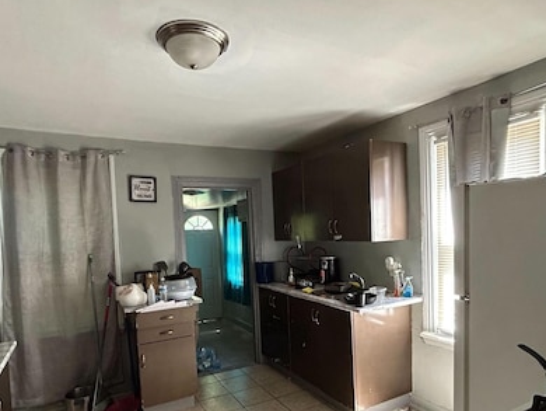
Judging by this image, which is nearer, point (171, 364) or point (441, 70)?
point (441, 70)

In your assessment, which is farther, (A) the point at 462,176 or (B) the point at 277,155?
(B) the point at 277,155

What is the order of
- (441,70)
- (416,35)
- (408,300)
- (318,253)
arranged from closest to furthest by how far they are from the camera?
(416,35)
(441,70)
(408,300)
(318,253)

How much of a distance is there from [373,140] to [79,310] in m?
2.88

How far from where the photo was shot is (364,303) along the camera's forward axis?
255 cm

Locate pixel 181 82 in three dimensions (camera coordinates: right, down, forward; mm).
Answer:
(-554, -709, 2178)

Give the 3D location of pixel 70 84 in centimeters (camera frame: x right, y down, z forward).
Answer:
(-121, -69, 215)

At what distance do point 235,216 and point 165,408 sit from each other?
2.82 meters

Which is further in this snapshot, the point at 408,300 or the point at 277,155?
the point at 277,155

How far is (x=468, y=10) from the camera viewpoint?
1.61m

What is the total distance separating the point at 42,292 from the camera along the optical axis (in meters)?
2.83

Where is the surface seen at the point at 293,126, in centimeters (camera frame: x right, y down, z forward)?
(18, -67, 323)

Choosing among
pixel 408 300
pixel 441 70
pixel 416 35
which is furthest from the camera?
pixel 408 300

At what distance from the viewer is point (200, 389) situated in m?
3.11

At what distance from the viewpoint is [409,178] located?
2.88 metres

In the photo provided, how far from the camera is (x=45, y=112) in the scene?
260 cm

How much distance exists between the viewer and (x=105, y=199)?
311 cm

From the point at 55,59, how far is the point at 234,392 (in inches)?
112

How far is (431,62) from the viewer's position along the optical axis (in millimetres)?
2087

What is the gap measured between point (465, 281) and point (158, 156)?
2.87 meters

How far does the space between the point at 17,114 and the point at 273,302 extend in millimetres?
2652

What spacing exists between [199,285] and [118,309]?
62.0 inches

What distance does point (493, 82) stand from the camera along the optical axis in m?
2.34
